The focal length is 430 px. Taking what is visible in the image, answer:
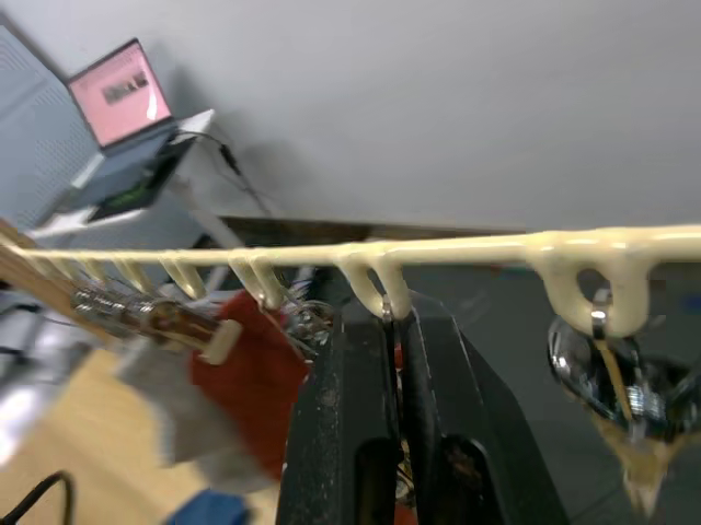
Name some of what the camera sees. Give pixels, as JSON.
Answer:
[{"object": "hanger bar", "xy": [460, 251]}]

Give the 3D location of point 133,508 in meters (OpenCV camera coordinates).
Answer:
(-0.209, 0.233, 0.406)

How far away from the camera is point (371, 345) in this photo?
0.074m

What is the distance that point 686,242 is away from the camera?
6.1 centimetres

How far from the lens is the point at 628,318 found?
2.77 inches

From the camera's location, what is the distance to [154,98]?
107.6 centimetres

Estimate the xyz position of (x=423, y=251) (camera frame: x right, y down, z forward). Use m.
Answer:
(0.012, -0.002, 0.075)

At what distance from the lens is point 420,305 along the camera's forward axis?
8.6 centimetres

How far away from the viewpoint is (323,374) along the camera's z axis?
0.227 ft

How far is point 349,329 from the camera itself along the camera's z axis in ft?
0.257

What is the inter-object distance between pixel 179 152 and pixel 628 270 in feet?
3.447

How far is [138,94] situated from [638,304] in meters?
1.263

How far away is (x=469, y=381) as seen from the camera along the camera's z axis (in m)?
0.066

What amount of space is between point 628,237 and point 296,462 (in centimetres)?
5.8
